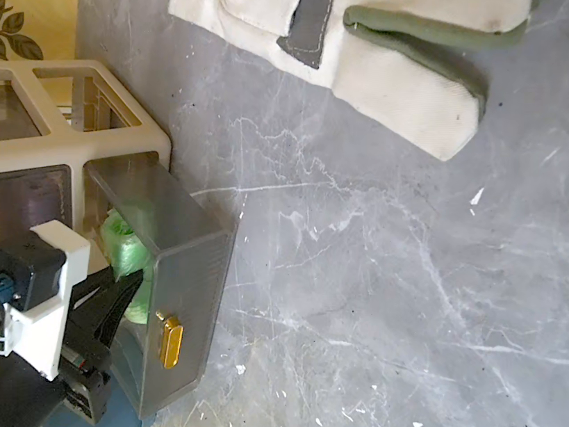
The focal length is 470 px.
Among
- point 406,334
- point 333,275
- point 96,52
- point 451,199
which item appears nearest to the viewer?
point 451,199

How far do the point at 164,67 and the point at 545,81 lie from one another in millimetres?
303

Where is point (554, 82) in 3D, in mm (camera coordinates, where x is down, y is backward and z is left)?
(-46, -181, -102)

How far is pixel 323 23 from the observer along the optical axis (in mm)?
246

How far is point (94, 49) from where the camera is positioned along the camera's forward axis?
0.51 meters

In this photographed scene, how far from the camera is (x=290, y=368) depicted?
0.35m

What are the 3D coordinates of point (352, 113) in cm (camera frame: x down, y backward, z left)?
(-5.0, -25.6, -3.7)

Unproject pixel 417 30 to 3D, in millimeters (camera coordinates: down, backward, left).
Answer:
(-73, -205, -57)

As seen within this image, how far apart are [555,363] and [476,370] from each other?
0.04 meters

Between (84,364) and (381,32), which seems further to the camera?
(84,364)

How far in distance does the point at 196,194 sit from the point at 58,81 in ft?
0.60

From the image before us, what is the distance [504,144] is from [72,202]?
0.32 meters

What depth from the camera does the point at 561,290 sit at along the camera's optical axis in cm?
19.4

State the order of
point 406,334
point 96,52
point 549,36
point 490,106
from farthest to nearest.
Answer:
point 96,52 > point 406,334 > point 490,106 > point 549,36

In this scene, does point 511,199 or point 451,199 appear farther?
point 451,199

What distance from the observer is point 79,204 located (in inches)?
14.83

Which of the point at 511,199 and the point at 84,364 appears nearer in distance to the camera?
the point at 511,199

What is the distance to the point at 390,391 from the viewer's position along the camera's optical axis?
10.80 inches

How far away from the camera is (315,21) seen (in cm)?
25.1

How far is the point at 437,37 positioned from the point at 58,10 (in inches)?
19.94

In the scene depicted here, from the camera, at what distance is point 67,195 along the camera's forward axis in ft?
1.21

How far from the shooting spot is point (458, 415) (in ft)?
0.80

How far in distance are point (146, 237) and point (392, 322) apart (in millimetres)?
172
